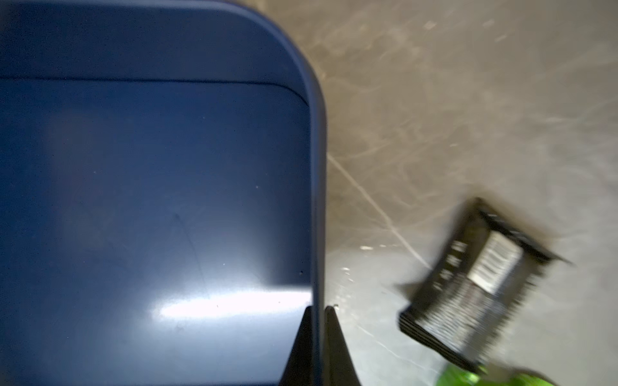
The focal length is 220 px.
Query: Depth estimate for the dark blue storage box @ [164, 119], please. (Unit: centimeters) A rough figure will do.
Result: 12 centimeters, roughly.
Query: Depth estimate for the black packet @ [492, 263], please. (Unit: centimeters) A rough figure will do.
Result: 11 centimeters, roughly.
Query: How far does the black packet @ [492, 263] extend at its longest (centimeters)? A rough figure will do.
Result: I'd guess 7 centimeters.
